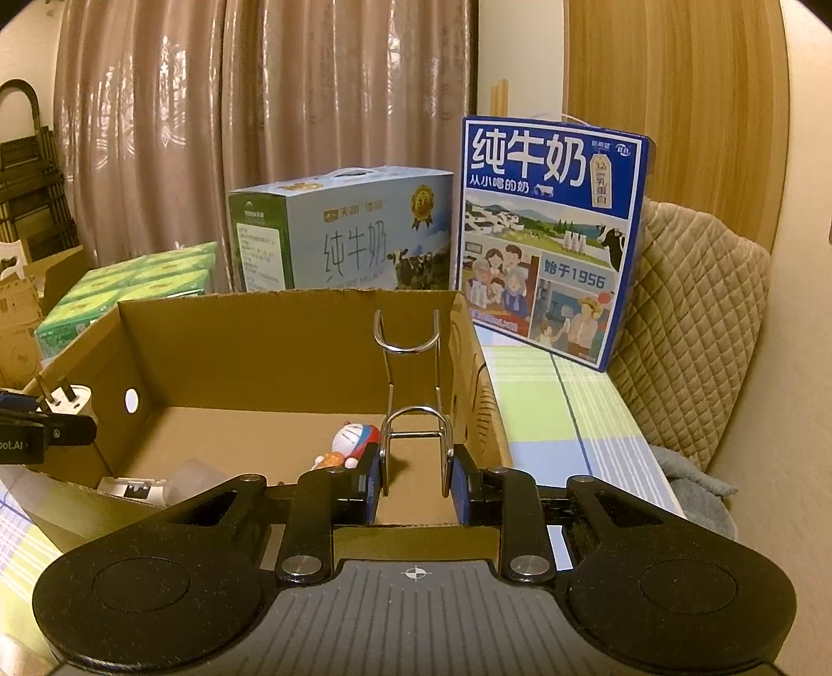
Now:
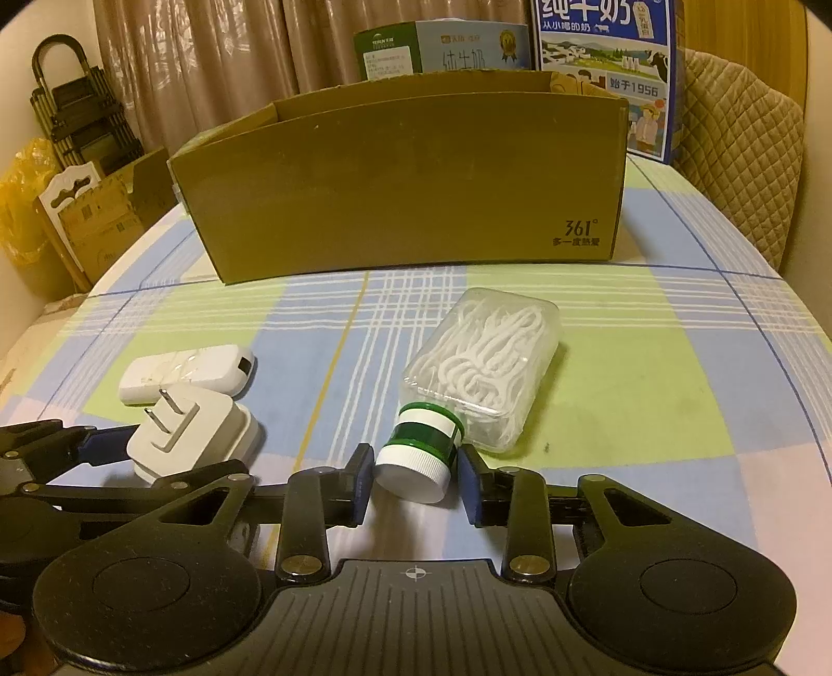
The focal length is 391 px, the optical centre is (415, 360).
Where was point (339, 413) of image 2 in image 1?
out of view
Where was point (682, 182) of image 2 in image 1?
[617, 411]
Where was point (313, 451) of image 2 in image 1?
out of view
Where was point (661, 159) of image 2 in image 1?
[595, 366]
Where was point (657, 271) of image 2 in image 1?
hidden
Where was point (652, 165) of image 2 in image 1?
[583, 377]
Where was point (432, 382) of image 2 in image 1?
out of view
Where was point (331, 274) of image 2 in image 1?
hidden
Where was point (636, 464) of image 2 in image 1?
out of view
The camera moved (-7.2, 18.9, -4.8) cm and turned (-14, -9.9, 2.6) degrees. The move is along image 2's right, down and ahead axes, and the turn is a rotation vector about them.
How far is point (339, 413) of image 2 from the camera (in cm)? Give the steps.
Same point in image 1: out of view, so can't triangulate
Estimated depth: about 20.4 cm
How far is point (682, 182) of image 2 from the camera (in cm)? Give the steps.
Same point in image 1: (617, 411)
Lens distortion: too large to triangulate
Estimated depth: about 38.4 cm
